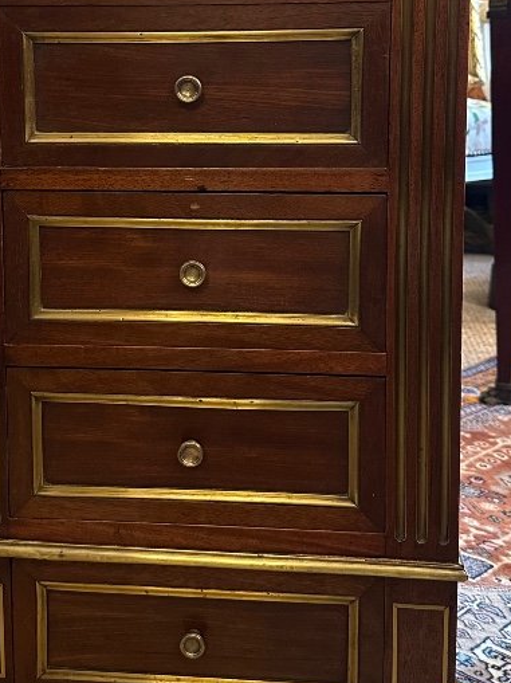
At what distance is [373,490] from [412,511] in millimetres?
45

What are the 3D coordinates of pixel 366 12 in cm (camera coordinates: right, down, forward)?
(11, -33, 98)

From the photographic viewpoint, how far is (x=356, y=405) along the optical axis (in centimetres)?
111

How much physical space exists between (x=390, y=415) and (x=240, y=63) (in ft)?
1.32

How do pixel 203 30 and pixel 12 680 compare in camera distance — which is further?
pixel 12 680

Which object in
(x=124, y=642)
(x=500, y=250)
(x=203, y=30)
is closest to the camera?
(x=203, y=30)

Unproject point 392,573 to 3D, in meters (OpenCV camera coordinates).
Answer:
(0.14, 0.24, 1.13)

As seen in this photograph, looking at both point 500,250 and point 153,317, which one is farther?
point 500,250

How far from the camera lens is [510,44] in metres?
2.16

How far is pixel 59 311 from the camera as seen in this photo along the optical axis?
1092mm

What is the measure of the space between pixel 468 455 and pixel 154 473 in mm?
1114

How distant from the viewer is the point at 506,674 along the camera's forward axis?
4.79 ft

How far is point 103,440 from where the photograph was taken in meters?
1.13

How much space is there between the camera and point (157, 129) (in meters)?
1.04

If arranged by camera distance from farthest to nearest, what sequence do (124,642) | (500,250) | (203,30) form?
1. (500,250)
2. (124,642)
3. (203,30)

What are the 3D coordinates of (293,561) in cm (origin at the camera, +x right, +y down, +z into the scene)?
(4, 23, 113)

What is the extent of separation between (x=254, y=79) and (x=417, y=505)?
0.48 m

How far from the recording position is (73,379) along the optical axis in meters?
1.11

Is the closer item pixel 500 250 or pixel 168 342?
pixel 168 342

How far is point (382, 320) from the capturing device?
108 cm

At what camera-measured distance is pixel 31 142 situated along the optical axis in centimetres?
104

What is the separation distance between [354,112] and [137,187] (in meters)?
0.24

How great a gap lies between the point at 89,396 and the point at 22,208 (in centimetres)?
22
